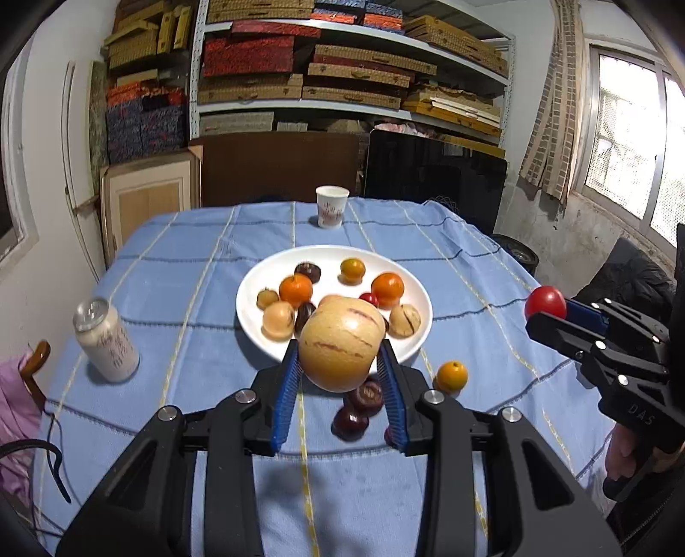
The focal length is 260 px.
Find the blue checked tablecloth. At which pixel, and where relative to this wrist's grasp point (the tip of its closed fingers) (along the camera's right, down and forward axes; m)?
(193,278), offset (-0.241, -0.041, 0.261)

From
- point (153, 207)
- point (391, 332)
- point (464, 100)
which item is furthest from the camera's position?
point (464, 100)

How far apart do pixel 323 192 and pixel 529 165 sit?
149.0 cm

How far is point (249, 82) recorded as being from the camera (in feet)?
3.13

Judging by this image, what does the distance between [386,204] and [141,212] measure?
1.23m

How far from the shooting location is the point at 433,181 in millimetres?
1360

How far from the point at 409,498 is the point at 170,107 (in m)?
1.69

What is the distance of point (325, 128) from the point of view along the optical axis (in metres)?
1.27

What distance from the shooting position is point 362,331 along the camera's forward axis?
99 millimetres

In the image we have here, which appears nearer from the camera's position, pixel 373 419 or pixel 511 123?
pixel 373 419

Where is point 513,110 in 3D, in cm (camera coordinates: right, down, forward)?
(123.9, -121.4, 124.4)

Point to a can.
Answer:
(106,341)

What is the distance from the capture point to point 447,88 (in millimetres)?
1261

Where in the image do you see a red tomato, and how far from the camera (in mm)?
(545, 302), 121 mm

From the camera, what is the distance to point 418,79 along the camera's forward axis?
1252mm

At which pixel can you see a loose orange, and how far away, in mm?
(452,376), 257 mm

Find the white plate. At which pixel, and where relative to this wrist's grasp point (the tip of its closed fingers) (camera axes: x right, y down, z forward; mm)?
(257, 317), offset (-102, 9, 191)

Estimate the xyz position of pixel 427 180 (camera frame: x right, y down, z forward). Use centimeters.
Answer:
(50.4, -57.6, 135.1)

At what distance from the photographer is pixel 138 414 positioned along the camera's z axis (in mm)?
197

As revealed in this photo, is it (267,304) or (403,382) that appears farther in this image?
(267,304)

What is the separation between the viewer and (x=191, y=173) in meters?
1.09

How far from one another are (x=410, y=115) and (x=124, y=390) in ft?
5.33

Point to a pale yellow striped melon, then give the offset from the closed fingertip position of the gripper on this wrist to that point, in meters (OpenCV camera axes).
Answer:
(341, 343), offset (0.001, -0.012, -0.036)
